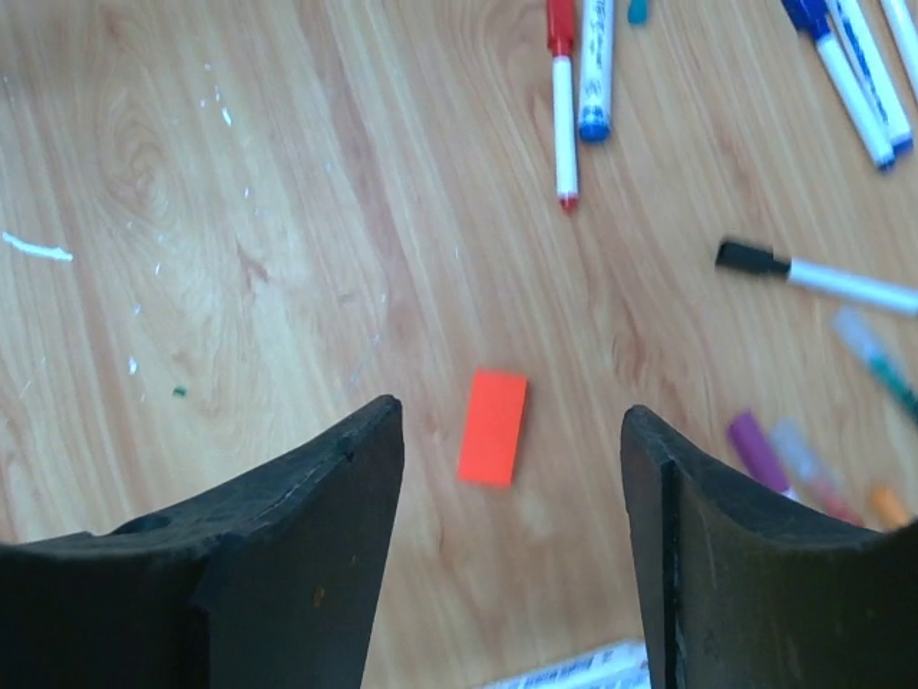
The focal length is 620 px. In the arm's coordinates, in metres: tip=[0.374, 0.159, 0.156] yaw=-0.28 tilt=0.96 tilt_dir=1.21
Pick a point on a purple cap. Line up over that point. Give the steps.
Purple cap: at (745, 434)
Going straight down, the gripper lands at: (495, 402)
Offset right in the picture: about 0.116 m
Offset up in the picture: about -0.016 m
Picture right, in the arm's axes = (cos(yaw), sin(yaw)) = (cos(-0.28), sin(-0.28)) = (0.961, -0.276)
Picture up, in the arm's axes = (-sin(yaw), cos(yaw)) = (0.276, 0.961)
Move = offset right * picture right + offset up * picture up = 0.116 * (0.961, -0.276) + (-0.016) * (0.276, 0.961) = (0.107, -0.047) m
Target = tip + move = (0.374, 0.159) + (0.107, -0.047) = (0.481, 0.112) m
Distance to move = sqrt(0.107^2 + (-0.047)^2) = 0.117 m
Already lined up (within 0.02 m)? 0.117 >= 0.02, so no
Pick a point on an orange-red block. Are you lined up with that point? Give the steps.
Orange-red block: at (497, 401)
Going straight down, the gripper lands at: (495, 402)
Offset right in the picture: about 0.001 m
Offset up in the picture: about 0.001 m
Picture right, in the arm's axes = (cos(yaw), sin(yaw)) = (cos(-0.28), sin(-0.28)) = (0.961, -0.276)
Picture up, in the arm's axes = (-sin(yaw), cos(yaw)) = (0.276, 0.961)
Move = offset right * picture right + offset up * picture up = 0.001 * (0.961, -0.276) + 0.001 * (0.276, 0.961) = (0.001, 0.001) m
Target = tip + move = (0.374, 0.159) + (0.001, 0.001) = (0.375, 0.160) m
Distance to move = sqrt(0.001^2 + 0.001^2) = 0.001 m
Lined up (within 0.02 m)? 0.001 < 0.02, so yes
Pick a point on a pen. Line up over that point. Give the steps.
Pen: at (855, 333)
Going straight down, the gripper lands at: (495, 402)
Offset right in the picture: about 0.176 m
Offset up in the picture: about 0.031 m
Picture right, in the arm's axes = (cos(yaw), sin(yaw)) = (cos(-0.28), sin(-0.28)) = (0.961, -0.276)
Picture up, in the arm's axes = (-sin(yaw), cos(yaw)) = (0.276, 0.961)
Move = offset right * picture right + offset up * picture up = 0.176 * (0.961, -0.276) + 0.031 * (0.276, 0.961) = (0.178, -0.019) m
Target = tip + move = (0.374, 0.159) + (0.178, -0.019) = (0.552, 0.140) m
Distance to move = sqrt(0.178^2 + (-0.019)^2) = 0.179 m
Already lined up (within 0.02 m)? 0.179 >= 0.02, so no
